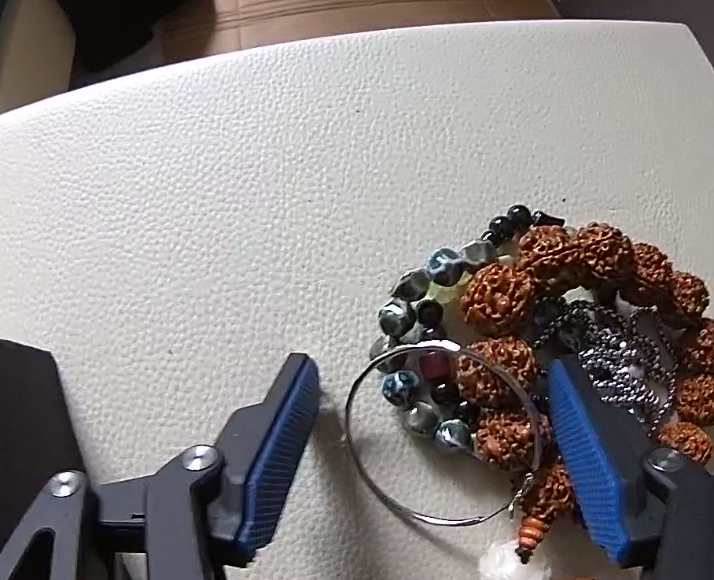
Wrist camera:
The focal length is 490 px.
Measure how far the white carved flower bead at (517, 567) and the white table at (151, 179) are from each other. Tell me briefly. 144 millimetres or so.
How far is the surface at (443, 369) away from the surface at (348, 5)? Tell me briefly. 718 millimetres
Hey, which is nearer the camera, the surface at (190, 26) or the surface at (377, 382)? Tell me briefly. That would be the surface at (377, 382).
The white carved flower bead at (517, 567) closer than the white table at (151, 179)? Yes
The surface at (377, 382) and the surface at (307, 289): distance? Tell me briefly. It's about 31 millimetres.
